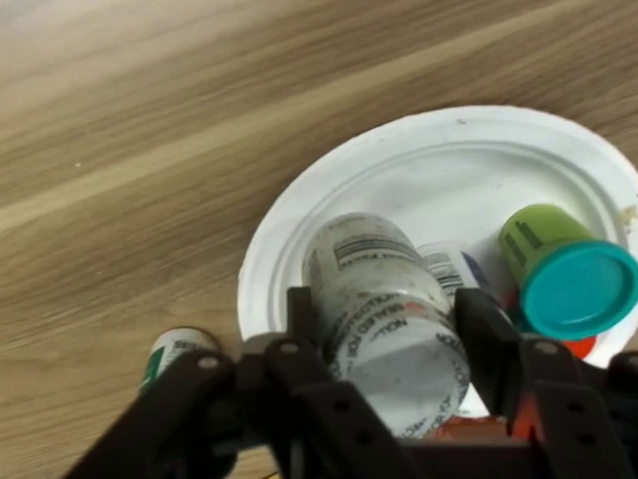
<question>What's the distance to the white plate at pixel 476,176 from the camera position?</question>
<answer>Somewhere near 27.2cm.</answer>
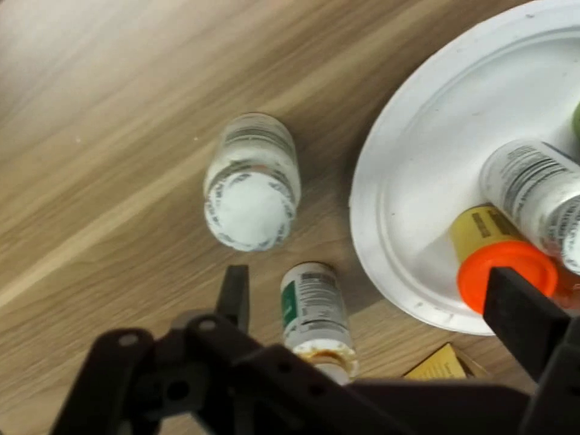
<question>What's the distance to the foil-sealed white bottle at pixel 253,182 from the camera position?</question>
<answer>Somewhere near 18.5cm.</answer>
